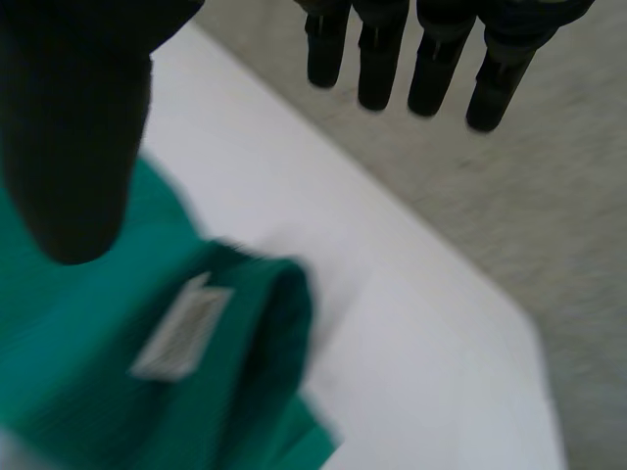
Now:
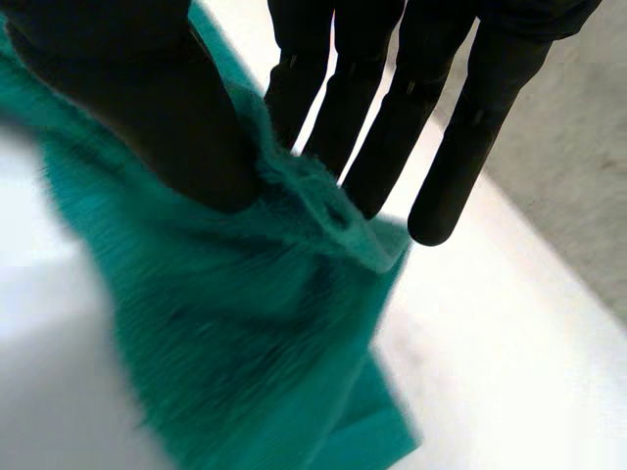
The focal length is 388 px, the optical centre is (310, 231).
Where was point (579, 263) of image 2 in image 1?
[459, 243]
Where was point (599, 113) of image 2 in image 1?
[451, 124]
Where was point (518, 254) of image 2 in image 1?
[407, 253]
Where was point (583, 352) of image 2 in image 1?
[462, 325]
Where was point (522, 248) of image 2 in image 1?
[410, 246]
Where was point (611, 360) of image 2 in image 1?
[485, 322]
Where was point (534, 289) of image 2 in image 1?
[421, 282]
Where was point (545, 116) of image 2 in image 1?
[412, 129]
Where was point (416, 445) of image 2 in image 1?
[336, 447]
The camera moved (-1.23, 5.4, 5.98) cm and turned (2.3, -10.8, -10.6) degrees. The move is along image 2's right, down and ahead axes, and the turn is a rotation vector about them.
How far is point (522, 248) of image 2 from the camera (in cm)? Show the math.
Same point in image 1: (410, 246)
Lens distortion: small
Without the rotation = (410, 246) rotated by (-2.3, 10.8, 10.6) degrees = (487, 290)
Shift in y = 290 - 248 = 42 px
Pixels from centre = 290 - 231 = 59 px
Depth = (focal length · move down - pixels from centre · move ahead) / shift = (388 · 5.4 - 59 · 5.98) / 42 = (2095.2 - 352.82) / 42 = 1742.38 / 42 = 41.5 cm
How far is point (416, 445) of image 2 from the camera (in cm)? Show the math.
Same point in image 1: (336, 447)
Lens distortion: small
Without the rotation = (336, 447) rotated by (-2.3, 10.8, 10.6) degrees = (368, 481)
Shift in x = 368 - 416 = -48 px
Pixels from centre = 368 - 310 = 58 px
Depth = (focal length · move right - pixels from centre · move ahead) / shift = (388 · (-1.23) - 58 · 5.98) / (-48) = (-477.24 - 346.84) / (-48) = -824.08 / (-48) = 17.2 cm
